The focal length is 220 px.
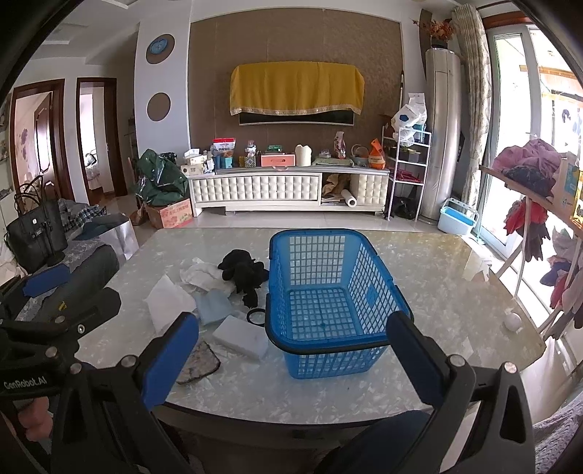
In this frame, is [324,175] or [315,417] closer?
[315,417]

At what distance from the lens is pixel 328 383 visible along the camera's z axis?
29.0 centimetres

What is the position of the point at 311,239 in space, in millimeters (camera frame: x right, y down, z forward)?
(34, -17, 428)

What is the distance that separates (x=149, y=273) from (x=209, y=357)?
0.343 meters

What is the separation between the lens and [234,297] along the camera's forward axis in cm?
45.6

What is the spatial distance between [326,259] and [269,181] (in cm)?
143.1

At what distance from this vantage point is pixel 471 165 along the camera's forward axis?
1.423m

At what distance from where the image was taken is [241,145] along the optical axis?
1878 millimetres

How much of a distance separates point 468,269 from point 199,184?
1906 mm

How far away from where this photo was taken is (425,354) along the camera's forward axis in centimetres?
6.9

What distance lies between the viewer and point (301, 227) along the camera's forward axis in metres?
1.695

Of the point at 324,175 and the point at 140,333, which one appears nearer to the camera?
the point at 140,333

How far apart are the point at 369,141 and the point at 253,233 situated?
1.683 metres

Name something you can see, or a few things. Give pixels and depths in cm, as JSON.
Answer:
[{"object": "blue plastic lattice basket", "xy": [328, 292], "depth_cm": 46.9}, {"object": "fuzzy black glove", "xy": [244, 271], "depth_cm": 45.2}]

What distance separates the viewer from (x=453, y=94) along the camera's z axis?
117.9 centimetres

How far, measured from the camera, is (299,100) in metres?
1.619

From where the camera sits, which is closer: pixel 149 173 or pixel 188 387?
pixel 188 387

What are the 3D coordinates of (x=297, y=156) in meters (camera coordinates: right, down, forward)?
(0.029, -0.717, 1.640)
